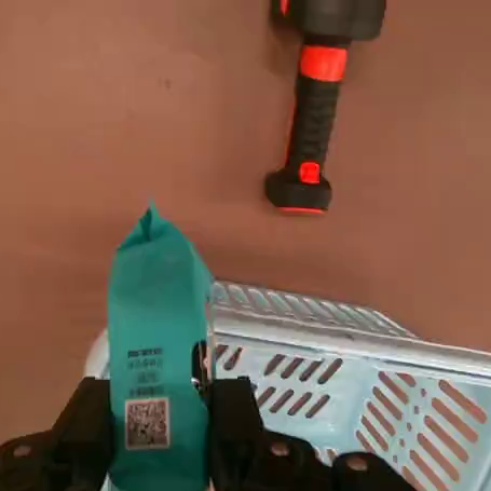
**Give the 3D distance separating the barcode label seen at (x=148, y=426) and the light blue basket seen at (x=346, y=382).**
41.5 centimetres

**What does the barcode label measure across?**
1.2 centimetres

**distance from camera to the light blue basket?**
47.2 centimetres

